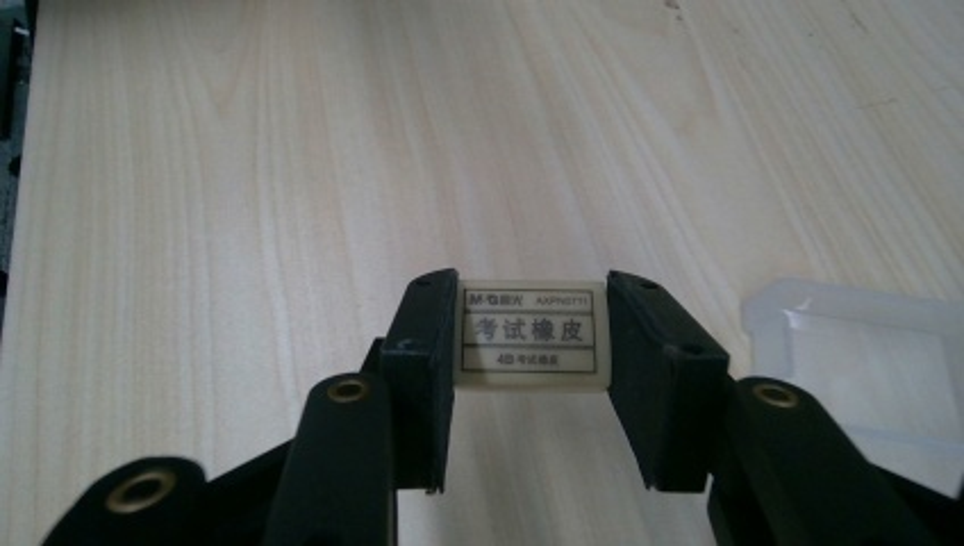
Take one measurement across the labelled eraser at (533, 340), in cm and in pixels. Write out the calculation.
True size ~ 1.9 cm
Edges: (533, 283), (533, 390)
Size in the image = 390 - 283 = 107 px
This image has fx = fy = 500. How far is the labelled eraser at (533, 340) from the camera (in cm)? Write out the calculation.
Depth = focal length * true size / size in the image = 500 * 1.9 / 107 = 8.9 cm
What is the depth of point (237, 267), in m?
0.162
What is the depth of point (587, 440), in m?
0.147
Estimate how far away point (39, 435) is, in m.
0.139
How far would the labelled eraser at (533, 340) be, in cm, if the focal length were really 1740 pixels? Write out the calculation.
Depth = focal length * true size / size in the image = 1740 * 1.9 / 107 = 30.9 cm
